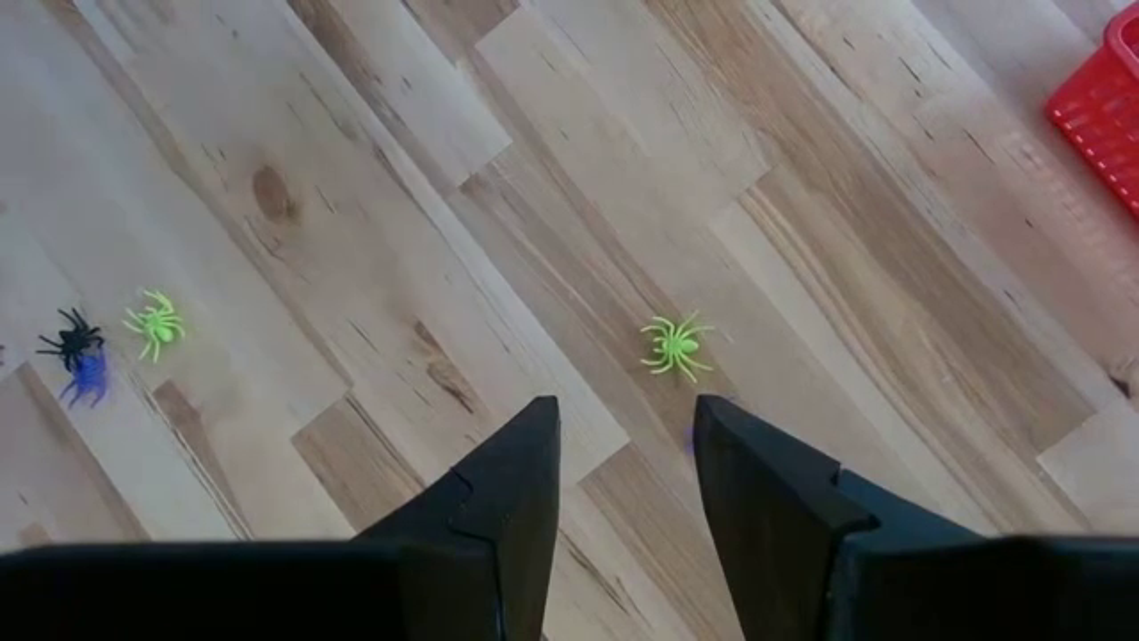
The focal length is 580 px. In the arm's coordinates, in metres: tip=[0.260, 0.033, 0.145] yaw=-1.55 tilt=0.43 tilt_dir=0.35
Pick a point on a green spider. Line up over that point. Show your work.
Green spider: pixel (673, 339)
Going straight down, the gripper lands at: (652, 378)
Offset right in the image ~ 0.009 m
Offset up in the image ~ 0.018 m
Image right, in the arm's axes = (cos(yaw), sin(yaw)) = (cos(-1.55), sin(-1.55)) = (0.021, -1.000)
Image up, in the arm's axes = (-sin(yaw), cos(yaw)) = (1.000, 0.021)
Move = offset right * image right + offset up * image up = 0.009 * (0.021, -1.000) + 0.018 * (1.000, 0.021) = (0.018, -0.009) m
Goal = tip + move = (0.260, 0.033) + (0.018, -0.009) = (0.278, 0.024) m
Distance to move = sqrt(0.018**2 + (-0.009)**2) = 0.02012 m
Lined up before moving (within 0.02 m)? 0.02012 >= 0.02, so no
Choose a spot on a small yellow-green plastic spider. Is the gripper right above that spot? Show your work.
Small yellow-green plastic spider: pixel (155, 323)
Going straight down, the gripper lands at: (652, 378)
Offset right in the image ~ -0.248 m
Offset up in the image ~ 0.025 m
Image right, in the arm's axes = (cos(yaw), sin(yaw)) = (cos(-1.55), sin(-1.55)) = (0.021, -1.000)
Image up, in the arm's axes = (-sin(yaw), cos(yaw)) = (1.000, 0.021)
Move = offset right * image right + offset up * image up = -0.248 * (0.021, -1.000) + 0.025 * (1.000, 0.021) = (0.020, 0.249) m
Goal = tip + move = (0.260, 0.033) + (0.020, 0.249) = (0.280, 0.282) m
Distance to move = sqrt(0.020**2 + 0.249**2) = 0.250 m
Lined up (within 0.02 m)? 0.250 >= 0.02, so no
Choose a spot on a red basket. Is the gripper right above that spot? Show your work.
Red basket: pixel (1093, 105)
Going straight down, the gripper lands at: (652, 378)
Offset right in the image ~ 0.176 m
Offset up in the image ~ 0.111 m
Image right, in the arm's axes = (cos(yaw), sin(yaw)) = (cos(-1.55), sin(-1.55)) = (0.021, -1.000)
Image up, in the arm's axes = (-sin(yaw), cos(yaw)) = (1.000, 0.021)
Move = offset right * image right + offset up * image up = 0.176 * (0.021, -1.000) + 0.111 * (1.000, 0.021) = (0.115, -0.174) m
Goal = tip + move = (0.260, 0.033) + (0.115, -0.174) = (0.375, -0.141) m
Distance to move = sqrt(0.115**2 + (-0.174)**2) = 0.209 m
Lined up (within 0.02 m)? 0.209 >= 0.02, so no
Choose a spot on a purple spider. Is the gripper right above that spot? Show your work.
Purple spider: pixel (89, 376)
Going straight down, the gripper lands at: (652, 378)
Offset right in the image ~ -0.285 m
Offset up in the image ~ -0.002 m
Image right, in the arm's axes = (cos(yaw), sin(yaw)) = (cos(-1.55), sin(-1.55)) = (0.021, -1.000)
Image up, in the arm's axes = (-sin(yaw), cos(yaw)) = (1.000, 0.021)
Move = offset right * image right + offset up * image up = -0.285 * (0.021, -1.000) + (-0.002) * (1.000, 0.021) = (-0.008, 0.285) m
Goal = tip + move = (0.260, 0.033) + (-0.008, 0.285) = (0.252, 0.318) m
Distance to move = sqrt((-0.008)**2 + 0.285**2) = 0.285 m
Lined up (within 0.02 m)? 0.285 >= 0.02, so no
